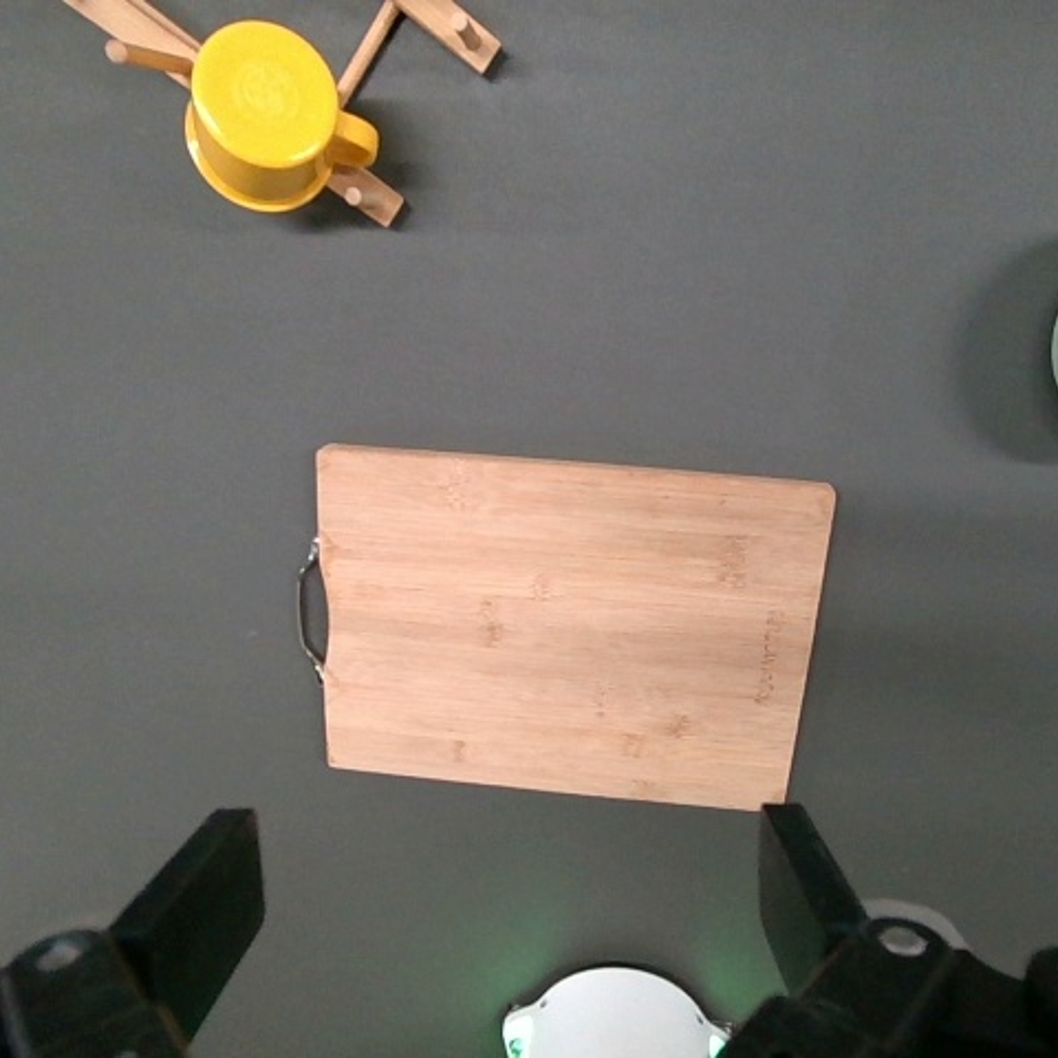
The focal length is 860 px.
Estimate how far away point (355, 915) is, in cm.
67.5
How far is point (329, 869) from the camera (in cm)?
66.3
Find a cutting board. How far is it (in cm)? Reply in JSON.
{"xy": [571, 629], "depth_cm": 57.4}
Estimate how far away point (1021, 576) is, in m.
0.549
